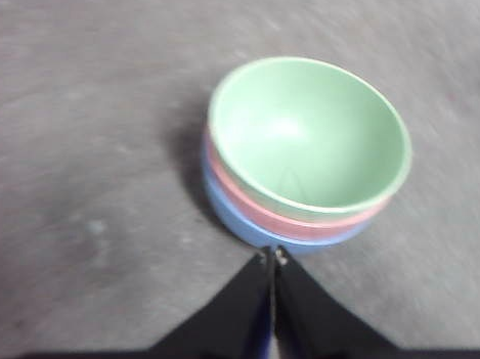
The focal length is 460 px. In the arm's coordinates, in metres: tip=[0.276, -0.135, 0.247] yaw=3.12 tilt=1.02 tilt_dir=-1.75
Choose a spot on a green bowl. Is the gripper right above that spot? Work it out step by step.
Green bowl: at (308, 134)
Where the gripper would land: below the image
Gap right in the image ≈ 0.085 m
Gap up in the image ≈ 0.234 m
Image right, in the arm's axes = (cos(yaw), sin(yaw)) = (cos(3.12), sin(3.12)) = (-1.000, 0.022)
Image up, in the arm's axes = (-sin(yaw), cos(yaw)) = (-0.022, -1.000)
Move = gap right × image right + gap up × image up = 0.085 × (-1.000, 0.022) + 0.234 × (-0.022, -1.000) = (-0.090, -0.232) m
Target = tip + move = (0.276, -0.135) + (-0.090, -0.232) = (0.186, -0.367) m
Distance to move = √((-0.090)² + (-0.232)²) = 0.249 m
Lined up (within 0.02 m)? 0.249 ≥ 0.02, so no
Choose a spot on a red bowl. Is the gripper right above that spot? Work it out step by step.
Red bowl: at (291, 220)
Where the gripper would land: below the image
Gap right in the image ≈ 0.048 m
Gap up in the image ≈ 0.101 m
Image right, in the arm's axes = (cos(yaw), sin(yaw)) = (cos(3.12), sin(3.12)) = (-1.000, 0.022)
Image up, in the arm's axes = (-sin(yaw), cos(yaw)) = (-0.022, -1.000)
Move = gap right × image right + gap up × image up = 0.048 × (-1.000, 0.022) + 0.101 × (-0.022, -1.000) = (-0.050, -0.100) m
Target = tip + move = (0.276, -0.135) + (-0.050, -0.100) = (0.226, -0.235) m
Distance to move = √((-0.050)² + (-0.100)²) = 0.112 m
Lined up (within 0.02 m)? 0.112 ≥ 0.02, so no
